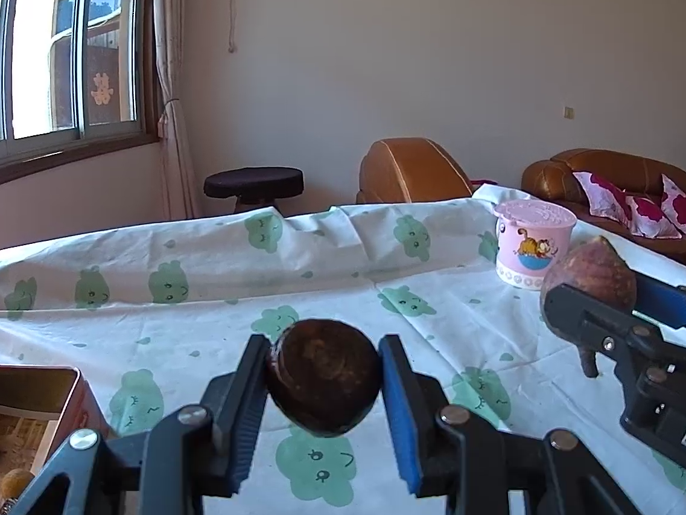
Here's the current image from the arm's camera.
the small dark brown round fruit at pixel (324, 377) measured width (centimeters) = 3
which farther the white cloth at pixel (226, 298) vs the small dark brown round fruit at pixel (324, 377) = white cloth
